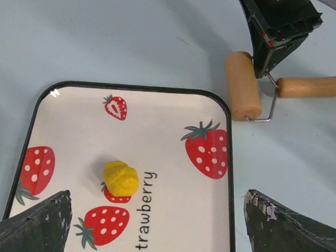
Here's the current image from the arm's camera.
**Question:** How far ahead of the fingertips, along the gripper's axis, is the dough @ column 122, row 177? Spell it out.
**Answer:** Twelve centimetres.

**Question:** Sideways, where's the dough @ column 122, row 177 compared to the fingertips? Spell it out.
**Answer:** Left: four centimetres.

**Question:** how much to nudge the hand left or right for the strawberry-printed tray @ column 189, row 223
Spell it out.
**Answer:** Right: four centimetres.

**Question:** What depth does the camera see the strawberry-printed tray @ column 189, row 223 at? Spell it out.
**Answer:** Thirty-five centimetres.

